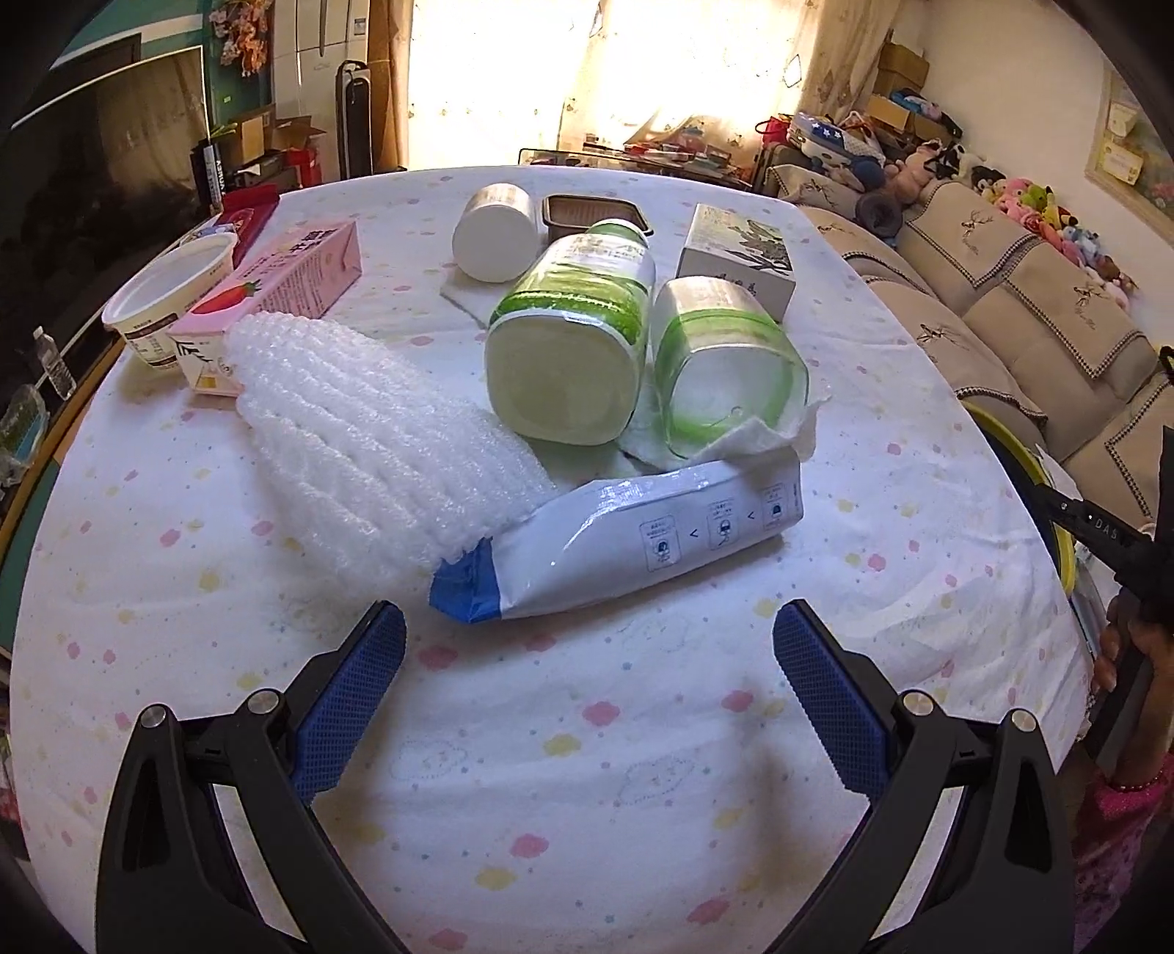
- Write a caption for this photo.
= A gripper faces a cloth-covered table holding assorted bottles, cartons and packaging in a living room.
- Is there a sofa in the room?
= Yes, there is a beige sofa on the right.
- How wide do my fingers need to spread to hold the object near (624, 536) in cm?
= 3.4
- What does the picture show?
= It shows a black gripper with blue pads in front of a table with green and white containers, a pink carton, white foam-like wrap and a white and blue package, with a sofa and a bright curtained window behind.
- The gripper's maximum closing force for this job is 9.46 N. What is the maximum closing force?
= 9.46 N
